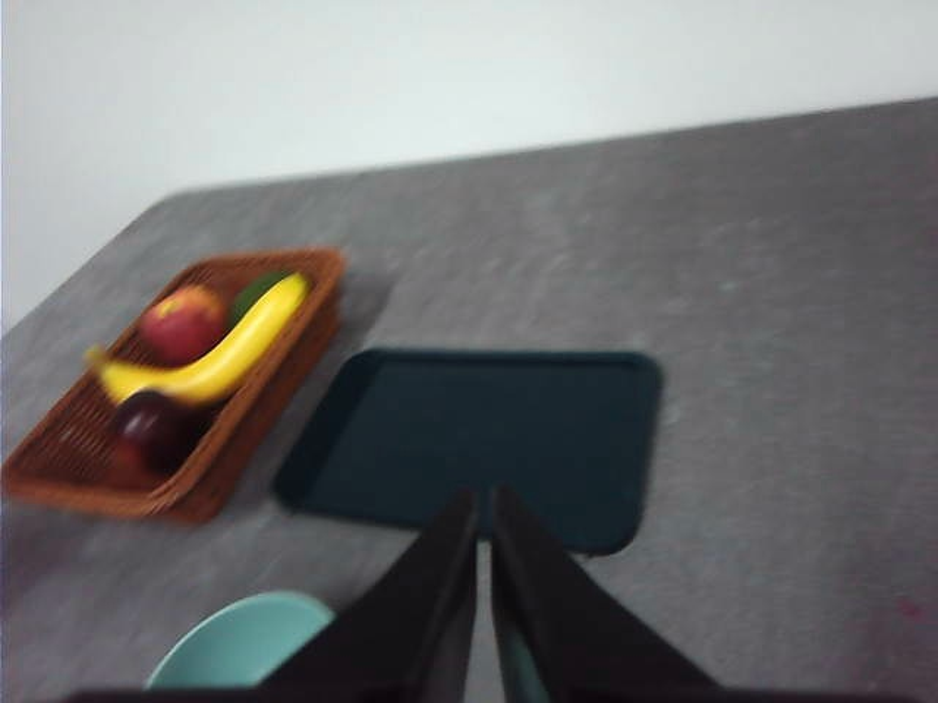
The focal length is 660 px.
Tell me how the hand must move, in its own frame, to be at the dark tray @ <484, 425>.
right: 0.2 cm, down: 15.2 cm, forward: 32.1 cm
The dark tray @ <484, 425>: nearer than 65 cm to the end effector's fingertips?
yes
